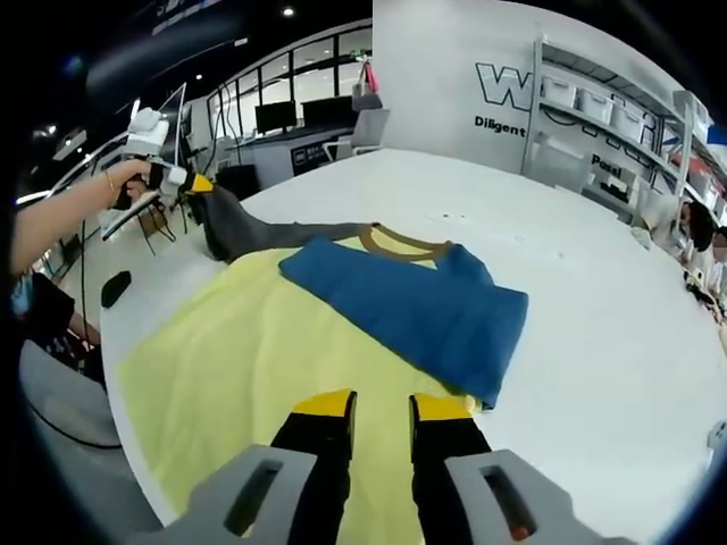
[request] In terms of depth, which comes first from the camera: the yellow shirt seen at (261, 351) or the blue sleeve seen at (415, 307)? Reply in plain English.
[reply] It looks like the yellow shirt is nearer.
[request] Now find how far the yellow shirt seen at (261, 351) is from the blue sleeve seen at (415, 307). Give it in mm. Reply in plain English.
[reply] About 158 mm.
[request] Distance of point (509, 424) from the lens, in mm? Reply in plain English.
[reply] It's roughly 148 mm from the lens.
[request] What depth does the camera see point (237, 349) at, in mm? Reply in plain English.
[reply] Close to 203 mm.
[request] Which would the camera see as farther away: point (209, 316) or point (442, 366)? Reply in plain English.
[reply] Probably point (209, 316).
